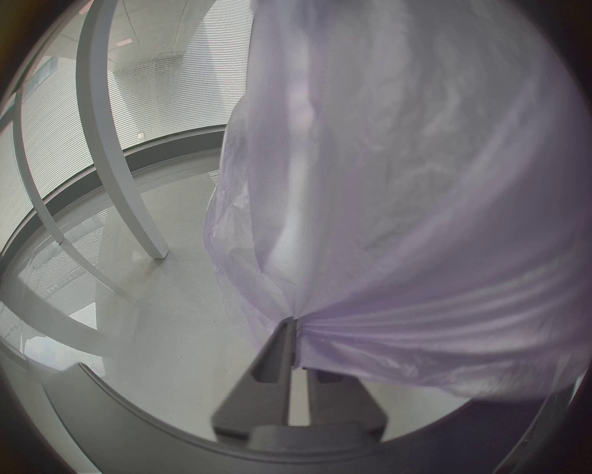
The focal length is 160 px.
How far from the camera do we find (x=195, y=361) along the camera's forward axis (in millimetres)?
172

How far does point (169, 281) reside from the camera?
24.1cm

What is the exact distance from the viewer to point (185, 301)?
228 mm

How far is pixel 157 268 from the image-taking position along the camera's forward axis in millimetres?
251

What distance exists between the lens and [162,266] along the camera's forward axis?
0.26 meters

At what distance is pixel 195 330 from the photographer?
202mm

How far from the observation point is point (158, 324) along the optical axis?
190 mm

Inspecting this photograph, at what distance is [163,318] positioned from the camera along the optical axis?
201 millimetres

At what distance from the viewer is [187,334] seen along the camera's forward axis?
19.5cm
